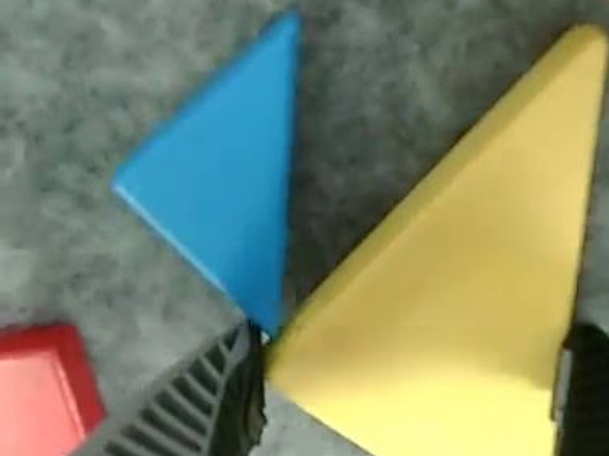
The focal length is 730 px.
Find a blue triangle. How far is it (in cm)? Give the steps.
Pixel: (219, 185)
Edge pixels: (120, 166), (290, 175)
Span in the image = √((290 - 120)² + (175 - 166)²) = 170 px
True span ≈ 2.3 cm
Depth = focal length × true span / span in the image = 730 × 2.3 / 170 = 9.9 cm
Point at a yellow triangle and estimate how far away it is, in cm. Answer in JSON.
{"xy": [461, 328], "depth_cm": 11.0}
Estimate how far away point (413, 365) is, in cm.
11.3
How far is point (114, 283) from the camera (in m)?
0.11
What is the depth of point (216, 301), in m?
0.12
